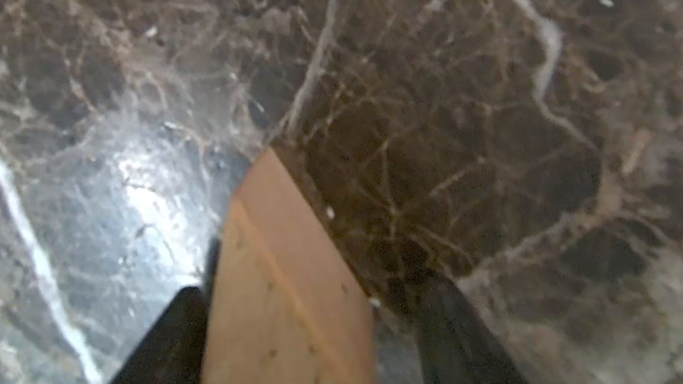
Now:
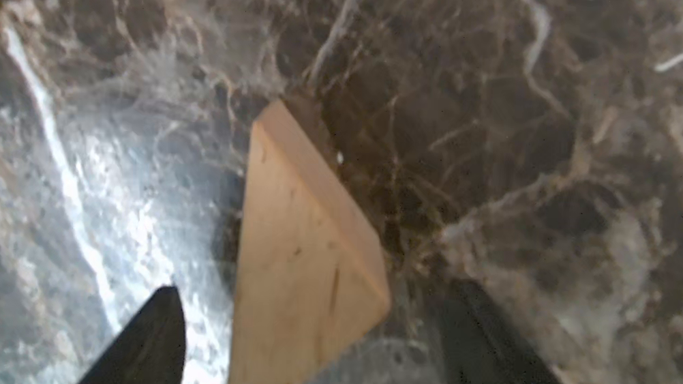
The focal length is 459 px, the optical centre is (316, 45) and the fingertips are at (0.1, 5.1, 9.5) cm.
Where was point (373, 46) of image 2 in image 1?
[356, 84]
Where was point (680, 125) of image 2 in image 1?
out of view
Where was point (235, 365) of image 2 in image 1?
out of view
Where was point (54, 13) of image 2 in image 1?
[4, 81]
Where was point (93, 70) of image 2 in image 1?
[51, 139]
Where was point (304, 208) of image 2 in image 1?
[281, 300]
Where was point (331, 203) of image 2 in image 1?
[312, 290]
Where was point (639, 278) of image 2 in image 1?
out of view
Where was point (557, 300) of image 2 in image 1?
[592, 353]
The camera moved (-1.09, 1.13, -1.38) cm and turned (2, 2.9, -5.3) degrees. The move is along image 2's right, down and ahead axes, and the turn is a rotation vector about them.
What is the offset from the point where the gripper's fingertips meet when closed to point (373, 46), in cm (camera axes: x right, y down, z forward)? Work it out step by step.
Same point in image 1: (356, 84)
Lens distortion: small
With the camera's turn undone = (356, 84) rotated by (-2, -2.9, 5.3) degrees = (328, 102)
Parallax in y = 102 − 46 = 56 px
Pixels from centre = 102 − 45 = 57 px
Depth = (focal length × move down − pixels from centre × move ahead) / parallax = (459 × 1.13 − 57 × (-1.38)) / 56 = (518.67 − (-78.66)) / 56 = 597.33 / 56 = 10.7 cm
Right of the camera = (x − centre x) × depth / focal length = (373 − 316) × 10.7 / 459 = 1.3 cm
Down from the camera = (y − centre y) × depth / focal length = (46 − 45) × 10.7 / 459 = 0.0 cm
Offset = (right, down, depth) − fingertips = (1.3, 0.0, 10.7) − (0.1, 5.1, 9.5) = (1.2, -5.1, 1.2) cm
If I closed now, would that point be between the fingertips? no
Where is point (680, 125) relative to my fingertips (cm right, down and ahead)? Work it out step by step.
Same point in image 1: out of view, so can't triangulate
Depth by eye ≈ 10.8 cm
Right of the camera = (x − centre x) × depth / focal length = (680 − 316) × 10.8 / 459 = 8.6 cm
Down from the camera = (y − centre y) × depth / focal length = (125 − 45) × 10.8 / 459 = 1.9 cm
Offset = (right, down, depth) − fingertips = (8.6, 1.9, 10.8) − (0.1, 5.1, 9.5) = (8.5, -3.2, 1.3) cm
If I closed now, would that point be between the fingertips? no
